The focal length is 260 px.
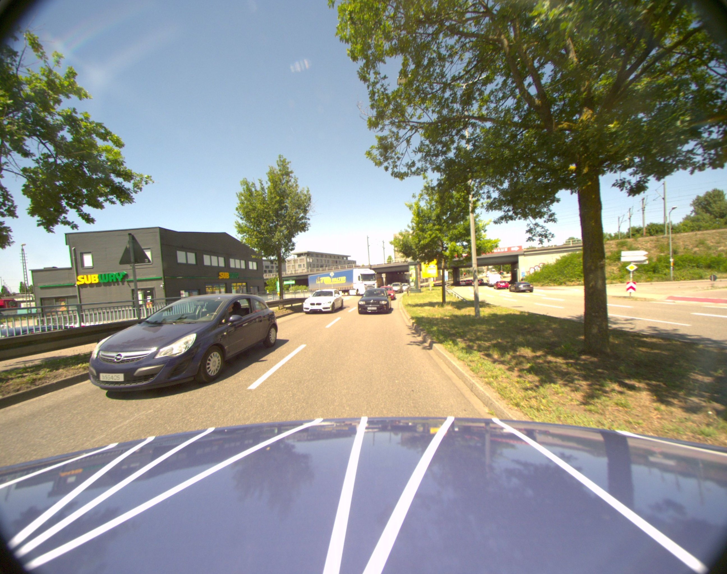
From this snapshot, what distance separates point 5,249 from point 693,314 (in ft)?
74.9

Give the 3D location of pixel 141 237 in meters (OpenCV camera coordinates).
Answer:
(-17.23, -4.05, 19.69)

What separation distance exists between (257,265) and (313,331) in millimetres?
29466

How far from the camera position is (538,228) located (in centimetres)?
662

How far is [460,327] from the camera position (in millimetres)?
8731

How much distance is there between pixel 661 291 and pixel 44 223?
37.5 metres

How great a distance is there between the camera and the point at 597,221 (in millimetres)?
4206

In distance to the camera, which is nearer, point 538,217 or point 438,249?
point 538,217

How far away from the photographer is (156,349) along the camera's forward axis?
387 cm

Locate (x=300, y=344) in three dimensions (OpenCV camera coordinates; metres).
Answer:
(-1.95, 1.64, 7.70)

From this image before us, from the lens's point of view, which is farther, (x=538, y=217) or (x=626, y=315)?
(x=626, y=315)

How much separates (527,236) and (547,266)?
158 ft

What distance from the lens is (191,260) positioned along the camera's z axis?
76.1 feet

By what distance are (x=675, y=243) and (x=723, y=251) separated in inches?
175

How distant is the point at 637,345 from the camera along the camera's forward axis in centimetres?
576

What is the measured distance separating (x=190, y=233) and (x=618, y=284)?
49180 millimetres

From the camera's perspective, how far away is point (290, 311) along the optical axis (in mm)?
15485

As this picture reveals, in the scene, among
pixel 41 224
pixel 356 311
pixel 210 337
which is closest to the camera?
pixel 210 337

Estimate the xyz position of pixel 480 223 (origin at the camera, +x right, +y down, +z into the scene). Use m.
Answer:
(6.63, -3.81, 14.59)

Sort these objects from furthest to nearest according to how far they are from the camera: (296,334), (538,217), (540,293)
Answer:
(540,293) → (296,334) → (538,217)

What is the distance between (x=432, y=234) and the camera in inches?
513

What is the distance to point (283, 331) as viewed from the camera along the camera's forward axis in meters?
10.2

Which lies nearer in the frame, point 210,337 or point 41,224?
point 210,337
